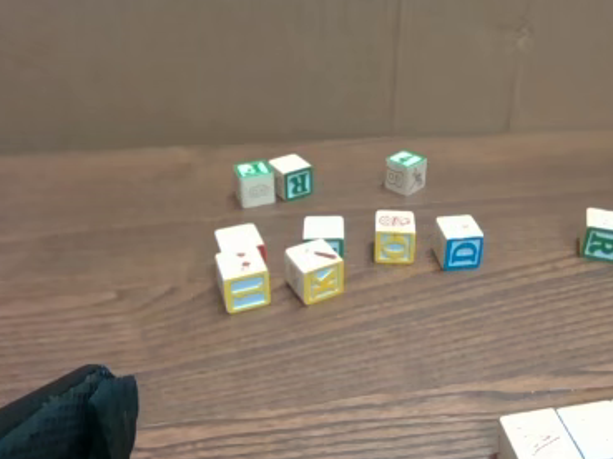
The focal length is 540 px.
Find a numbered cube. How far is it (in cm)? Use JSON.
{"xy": [397, 231], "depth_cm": 40.9}
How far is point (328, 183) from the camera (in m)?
0.536
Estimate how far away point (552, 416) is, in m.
0.266
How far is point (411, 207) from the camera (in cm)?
50.2
